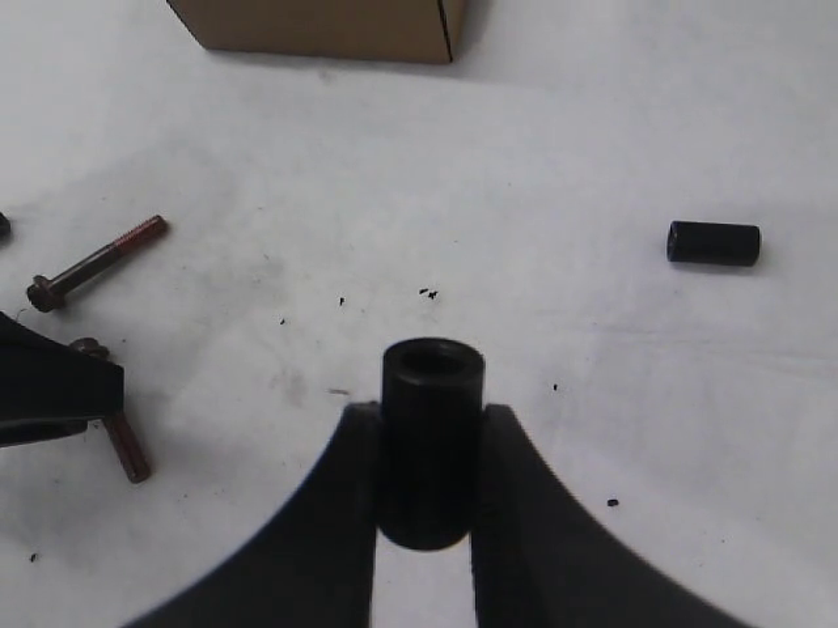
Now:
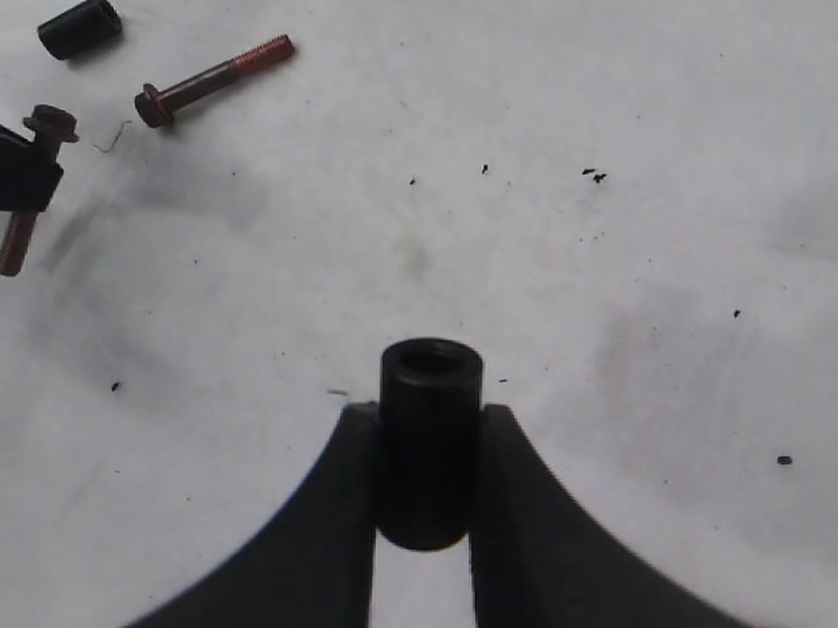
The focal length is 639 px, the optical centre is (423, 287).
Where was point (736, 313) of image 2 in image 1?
[555, 386]
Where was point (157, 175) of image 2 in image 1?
hidden
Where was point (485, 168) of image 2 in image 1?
[341, 300]
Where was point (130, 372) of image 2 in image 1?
[46, 541]
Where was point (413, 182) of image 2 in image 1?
[283, 322]
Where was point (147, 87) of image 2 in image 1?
[37, 278]
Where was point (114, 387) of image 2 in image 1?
[32, 558]
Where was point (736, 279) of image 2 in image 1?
[551, 358]
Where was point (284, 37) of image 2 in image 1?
[157, 217]
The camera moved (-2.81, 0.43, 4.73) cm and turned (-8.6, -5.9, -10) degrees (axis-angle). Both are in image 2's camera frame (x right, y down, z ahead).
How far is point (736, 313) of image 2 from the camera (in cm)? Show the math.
In image 1: (555, 386)
Lens distortion: small
Without the rotation = (555, 386) rotated by (8.6, 5.9, 10) degrees = (611, 318)
Parallax in x = 611 - 736 = -125 px
Pixels from centre = 611 - 423 = 188 px
Depth = (focal length * move right - pixels from centre * move ahead) / parallax = (639 * (-2.81) - 188 * 4.73) / (-125) = (-1795.59 - 889.24) / (-125) = -2684.83 / (-125) = 21.5 cm
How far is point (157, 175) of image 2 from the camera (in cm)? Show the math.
In image 1: hidden, so can't triangulate
Depth by eye ≈ 28.0 cm
